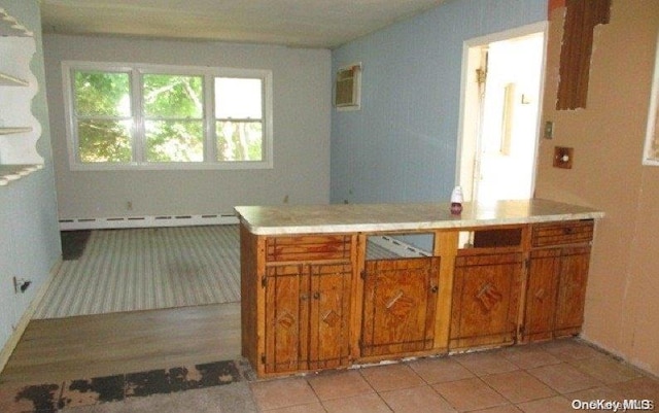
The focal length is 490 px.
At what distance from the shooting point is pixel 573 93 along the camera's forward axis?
306 centimetres

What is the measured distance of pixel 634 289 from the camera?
108 inches

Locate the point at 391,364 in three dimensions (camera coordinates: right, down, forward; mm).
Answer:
(353, 892, 2760)

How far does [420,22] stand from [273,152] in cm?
309

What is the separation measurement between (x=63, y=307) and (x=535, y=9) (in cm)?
406

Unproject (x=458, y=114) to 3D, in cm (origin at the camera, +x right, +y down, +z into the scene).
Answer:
(113, -80, 426)

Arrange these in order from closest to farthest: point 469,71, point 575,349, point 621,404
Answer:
point 621,404
point 575,349
point 469,71

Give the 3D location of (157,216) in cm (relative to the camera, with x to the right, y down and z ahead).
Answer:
(-236, 14, 668)

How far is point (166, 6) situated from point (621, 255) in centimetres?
429

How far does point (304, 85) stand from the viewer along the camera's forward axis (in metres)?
7.13

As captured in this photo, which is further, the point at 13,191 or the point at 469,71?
the point at 469,71

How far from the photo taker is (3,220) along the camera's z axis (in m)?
2.95

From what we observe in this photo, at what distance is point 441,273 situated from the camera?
8.89 ft

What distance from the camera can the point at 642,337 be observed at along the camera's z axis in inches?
107

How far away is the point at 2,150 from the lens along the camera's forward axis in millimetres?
3191

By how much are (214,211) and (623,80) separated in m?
5.39

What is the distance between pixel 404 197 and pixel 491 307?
96.2 inches

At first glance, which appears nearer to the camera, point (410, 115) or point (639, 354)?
point (639, 354)

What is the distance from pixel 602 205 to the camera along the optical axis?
2928 millimetres

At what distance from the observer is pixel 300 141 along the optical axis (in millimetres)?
7246

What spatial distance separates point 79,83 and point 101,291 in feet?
11.2

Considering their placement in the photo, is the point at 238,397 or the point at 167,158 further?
the point at 167,158

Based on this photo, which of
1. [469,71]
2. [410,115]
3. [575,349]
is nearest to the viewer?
[575,349]
